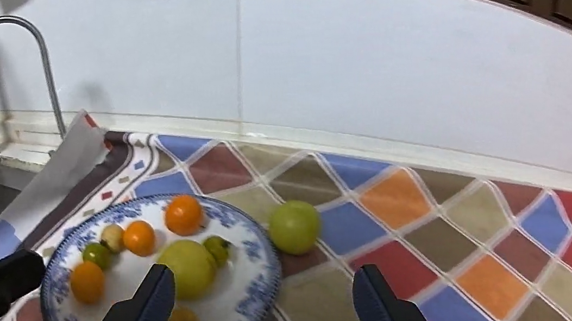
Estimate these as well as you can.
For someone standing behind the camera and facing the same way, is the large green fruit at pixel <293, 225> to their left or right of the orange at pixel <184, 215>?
right
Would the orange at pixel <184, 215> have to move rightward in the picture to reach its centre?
yes
